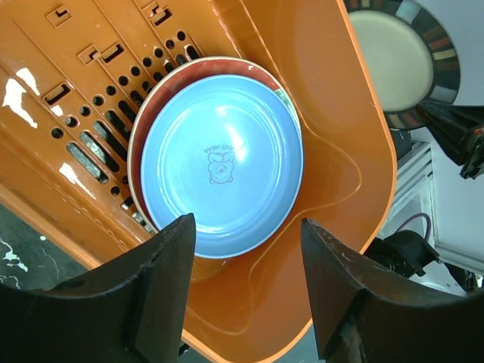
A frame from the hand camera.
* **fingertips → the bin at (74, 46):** 260 mm.
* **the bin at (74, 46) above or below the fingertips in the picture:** Above.
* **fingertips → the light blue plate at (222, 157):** 242 mm.
